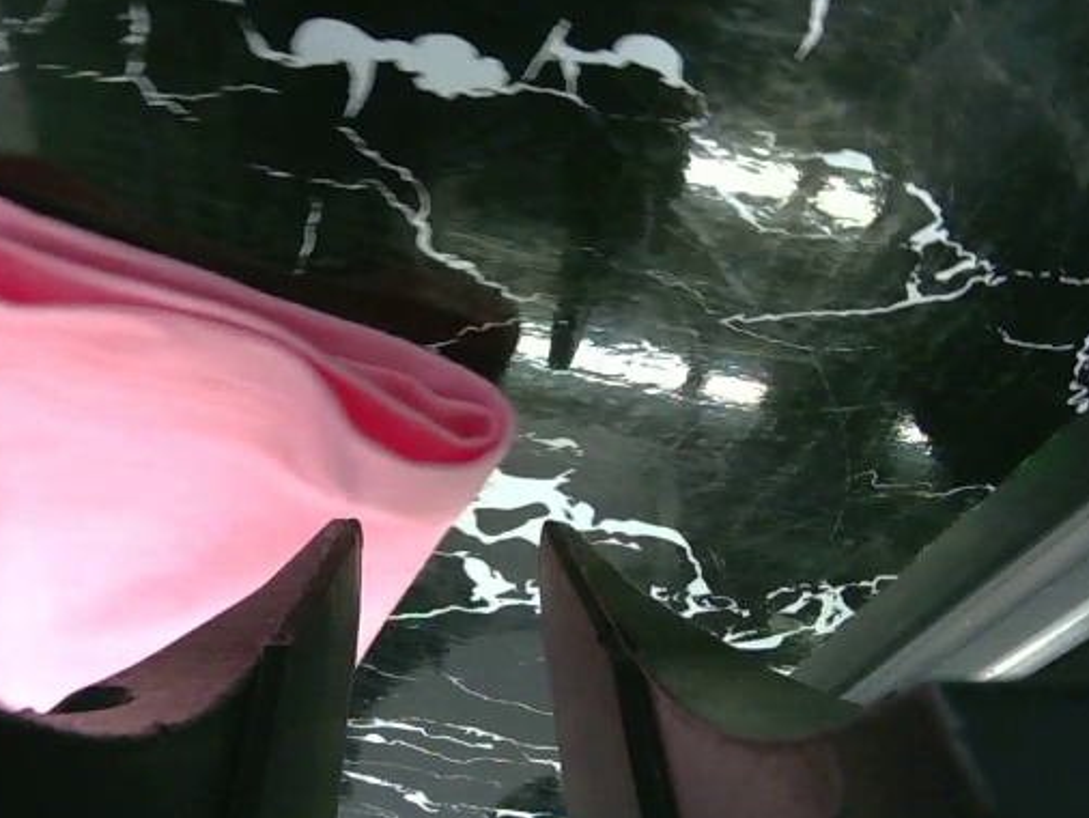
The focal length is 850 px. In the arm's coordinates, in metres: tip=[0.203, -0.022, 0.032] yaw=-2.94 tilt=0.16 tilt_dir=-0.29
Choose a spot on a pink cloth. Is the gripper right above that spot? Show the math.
Pink cloth: pixel (50, 440)
Going straight down, the gripper lands at: (456, 499)
Offset right in the image ≈ -0.083 m
Offset up in the image ≈ -0.001 m
Image right, in the arm's axes = (cos(yaw), sin(yaw)) = (cos(-2.94), sin(-2.94)) = (-0.980, -0.200)
Image up, in the arm's axes = (-sin(yaw), cos(yaw)) = (0.200, -0.980)
Move = offset right × image right + offset up × image up = -0.083 × (-0.980, -0.200) + (-0.001) × (0.200, -0.980) = (0.081, 0.018) m
Goal = tip + move = (0.203, -0.022) + (0.081, 0.018) = (0.284, -0.004) m
Distance to move = √(0.081² + 0.018²) = 0.083 m
Lined up (within 0.02 m)? 0.083 ≥ 0.02, so no
